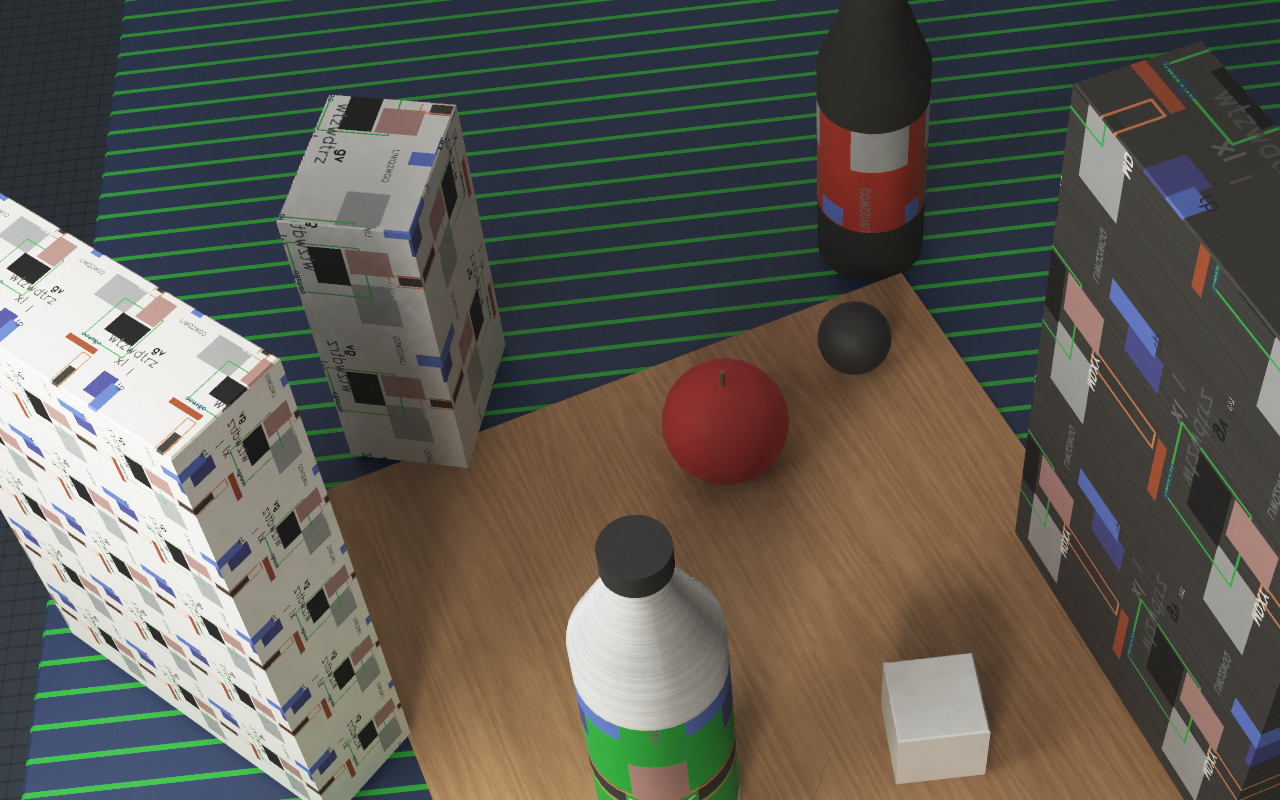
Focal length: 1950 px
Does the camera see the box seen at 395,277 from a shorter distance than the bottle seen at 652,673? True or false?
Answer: false
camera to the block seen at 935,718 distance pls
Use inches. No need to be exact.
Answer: 35 in
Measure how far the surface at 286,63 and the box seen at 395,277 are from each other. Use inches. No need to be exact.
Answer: 15 in
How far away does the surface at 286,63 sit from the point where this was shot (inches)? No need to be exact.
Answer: 49 in
